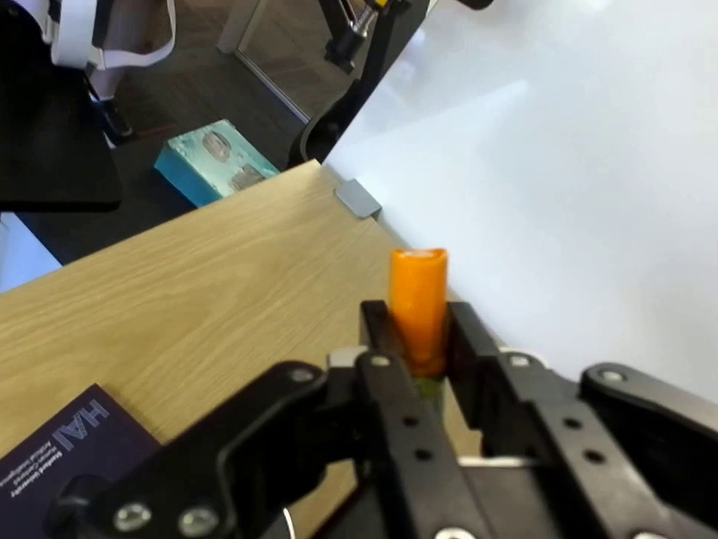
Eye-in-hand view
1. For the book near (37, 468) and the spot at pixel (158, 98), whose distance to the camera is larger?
the spot at pixel (158, 98)
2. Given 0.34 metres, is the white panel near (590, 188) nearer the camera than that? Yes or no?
no
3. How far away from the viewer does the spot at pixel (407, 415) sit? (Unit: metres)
0.100 metres
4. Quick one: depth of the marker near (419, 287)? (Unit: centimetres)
15.9 centimetres
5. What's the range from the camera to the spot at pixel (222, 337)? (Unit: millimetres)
488 millimetres
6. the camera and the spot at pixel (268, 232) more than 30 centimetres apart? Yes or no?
yes
